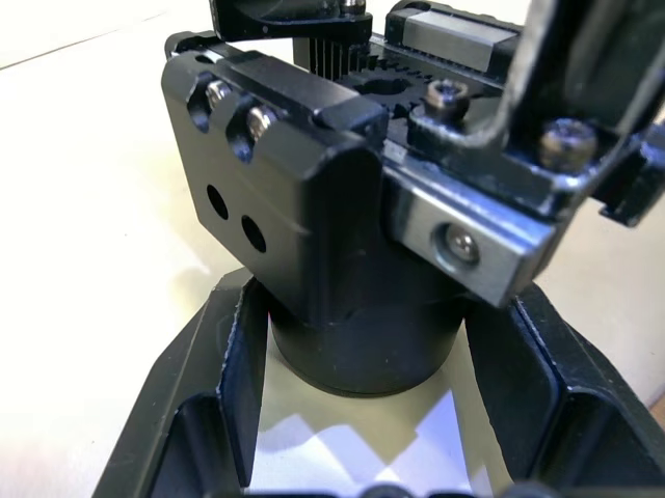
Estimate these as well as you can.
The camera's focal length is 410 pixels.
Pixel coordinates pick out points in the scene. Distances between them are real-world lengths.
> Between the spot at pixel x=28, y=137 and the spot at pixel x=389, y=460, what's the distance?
~0.177 meters.
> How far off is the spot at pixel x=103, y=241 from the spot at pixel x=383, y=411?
~0.094 meters.
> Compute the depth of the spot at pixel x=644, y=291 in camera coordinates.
~0.115 meters.
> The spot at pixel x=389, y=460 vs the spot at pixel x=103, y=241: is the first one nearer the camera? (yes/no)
Yes.
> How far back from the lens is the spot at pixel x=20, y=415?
~0.085 meters.
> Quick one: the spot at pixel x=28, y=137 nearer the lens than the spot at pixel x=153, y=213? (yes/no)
No.
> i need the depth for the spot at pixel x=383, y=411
~0.091 meters.
